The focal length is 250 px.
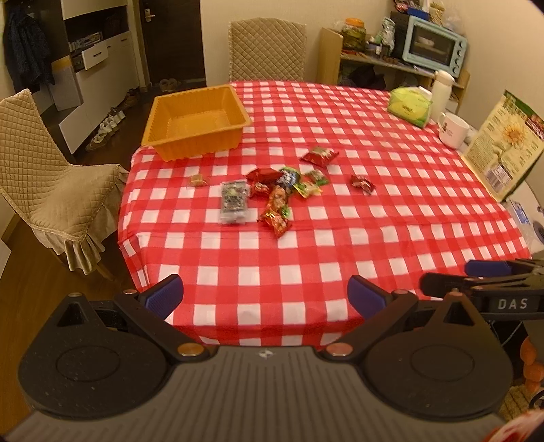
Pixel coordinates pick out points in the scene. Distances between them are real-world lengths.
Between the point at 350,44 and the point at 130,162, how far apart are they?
176.0cm

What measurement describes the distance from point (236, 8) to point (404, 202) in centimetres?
149.7

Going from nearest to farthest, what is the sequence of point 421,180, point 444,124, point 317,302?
point 317,302, point 421,180, point 444,124

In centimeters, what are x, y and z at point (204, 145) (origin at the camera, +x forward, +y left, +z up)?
(48.8, 12.4, 14.2)

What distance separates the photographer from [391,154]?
53.6 cm

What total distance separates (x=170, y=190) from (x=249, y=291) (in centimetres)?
24.7

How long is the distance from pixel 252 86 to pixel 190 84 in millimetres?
2578

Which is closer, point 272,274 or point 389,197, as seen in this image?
point 272,274

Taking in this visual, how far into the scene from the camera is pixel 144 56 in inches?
100.81

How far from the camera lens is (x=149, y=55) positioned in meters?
2.616

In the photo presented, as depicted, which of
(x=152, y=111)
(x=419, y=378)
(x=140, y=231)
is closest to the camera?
(x=419, y=378)

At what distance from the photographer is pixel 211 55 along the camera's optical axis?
139.1cm

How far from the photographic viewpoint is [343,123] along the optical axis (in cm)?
62.6

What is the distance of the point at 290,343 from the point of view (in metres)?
0.315

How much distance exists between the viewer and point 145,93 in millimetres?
2762

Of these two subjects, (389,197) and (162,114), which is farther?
(162,114)

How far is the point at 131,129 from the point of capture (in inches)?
83.79

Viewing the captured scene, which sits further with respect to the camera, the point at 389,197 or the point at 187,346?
the point at 389,197

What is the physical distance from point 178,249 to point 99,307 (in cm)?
28.7

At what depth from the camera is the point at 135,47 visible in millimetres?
2357

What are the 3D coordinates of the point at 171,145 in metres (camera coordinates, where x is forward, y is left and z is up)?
(0.461, 0.186, 0.137)

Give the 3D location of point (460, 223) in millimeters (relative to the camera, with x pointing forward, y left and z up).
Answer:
(395, -385, -17)

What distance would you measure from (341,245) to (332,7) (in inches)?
61.23
